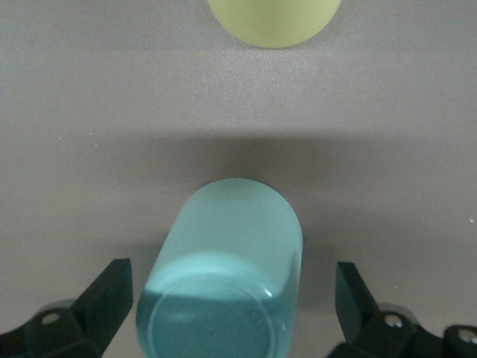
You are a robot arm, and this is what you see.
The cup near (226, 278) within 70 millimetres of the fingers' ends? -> yes
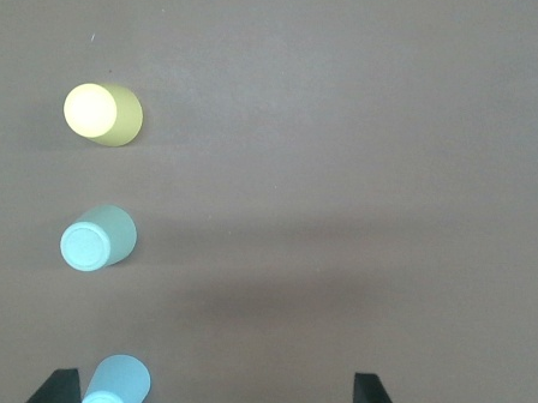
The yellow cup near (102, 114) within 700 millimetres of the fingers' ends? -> yes
